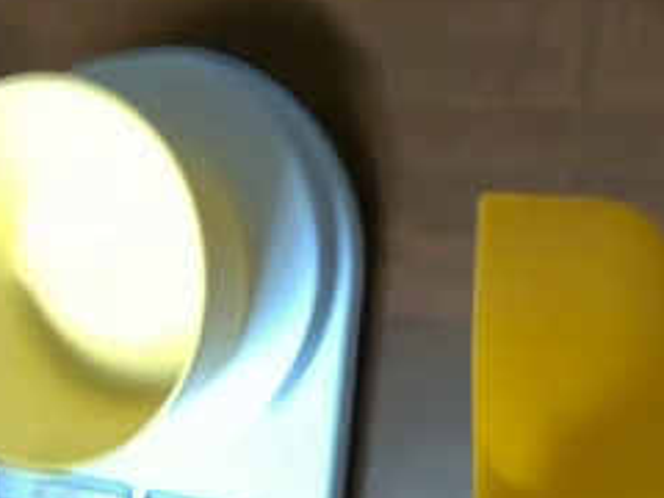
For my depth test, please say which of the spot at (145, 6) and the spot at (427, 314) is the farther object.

I'd go with the spot at (145, 6).

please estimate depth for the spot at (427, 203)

Somewhere near 0.324 m.

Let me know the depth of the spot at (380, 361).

I'd estimate 0.328 m.

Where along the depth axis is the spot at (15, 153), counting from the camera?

It's about 0.311 m away.

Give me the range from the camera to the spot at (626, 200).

Looks like 0.295 m.

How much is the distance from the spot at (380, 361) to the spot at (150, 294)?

Roughly 0.083 m.

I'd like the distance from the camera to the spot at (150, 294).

0.318 m from the camera.

